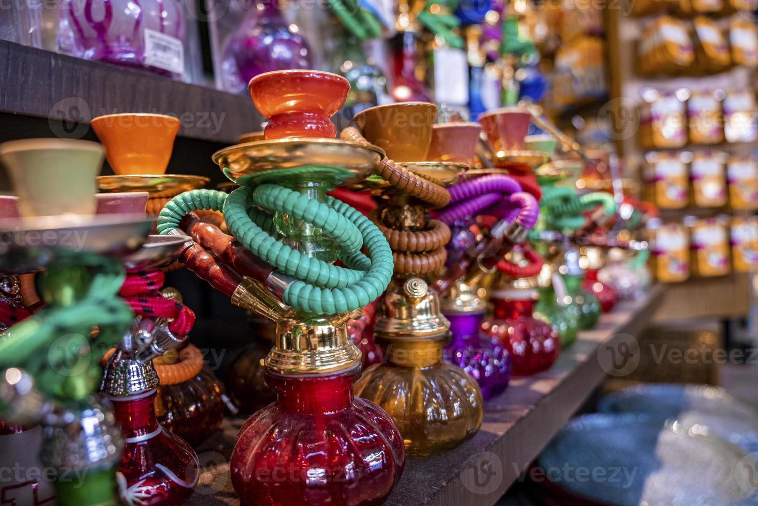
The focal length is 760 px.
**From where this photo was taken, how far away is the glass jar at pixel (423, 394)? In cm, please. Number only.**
61.6

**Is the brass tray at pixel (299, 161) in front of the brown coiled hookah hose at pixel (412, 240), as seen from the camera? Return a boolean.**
True

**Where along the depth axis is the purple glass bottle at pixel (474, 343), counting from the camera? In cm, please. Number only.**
75.2

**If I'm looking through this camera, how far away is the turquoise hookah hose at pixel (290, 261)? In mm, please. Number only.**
473

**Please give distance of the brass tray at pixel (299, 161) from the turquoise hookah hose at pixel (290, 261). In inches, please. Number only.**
2.5

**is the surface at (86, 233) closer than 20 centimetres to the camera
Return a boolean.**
False

